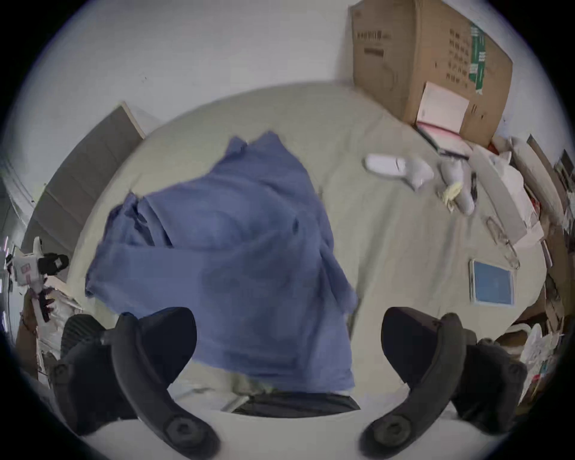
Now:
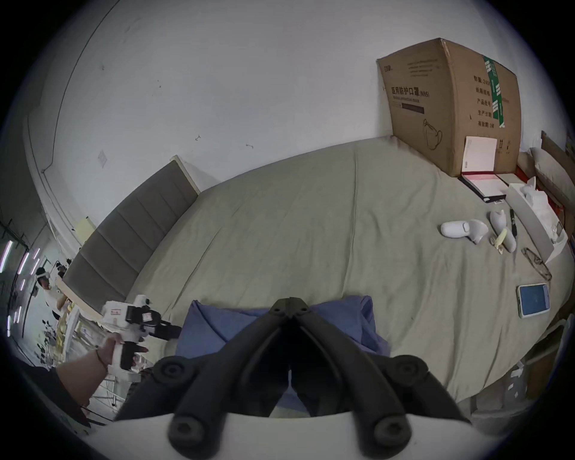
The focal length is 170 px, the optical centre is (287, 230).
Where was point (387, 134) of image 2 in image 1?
[347, 80]
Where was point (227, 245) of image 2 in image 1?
[146, 182]
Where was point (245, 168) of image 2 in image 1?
[189, 107]
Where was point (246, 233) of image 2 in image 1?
[163, 167]
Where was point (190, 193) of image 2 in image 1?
[135, 137]
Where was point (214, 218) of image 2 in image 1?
[146, 158]
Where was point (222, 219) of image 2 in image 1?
[151, 158]
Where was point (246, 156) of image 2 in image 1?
[191, 95]
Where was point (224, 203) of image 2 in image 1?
[159, 142]
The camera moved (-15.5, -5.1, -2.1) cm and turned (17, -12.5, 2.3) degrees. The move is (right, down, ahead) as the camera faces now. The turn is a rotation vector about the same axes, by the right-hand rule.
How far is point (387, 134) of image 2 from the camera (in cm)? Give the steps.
Same point in image 1: (347, 80)
Lens distortion: too large to triangulate
Estimated depth ≈ 84.4 cm
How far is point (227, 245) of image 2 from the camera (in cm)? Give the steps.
Same point in image 1: (146, 182)
Lens distortion: too large to triangulate
Estimated depth ≈ 54.9 cm
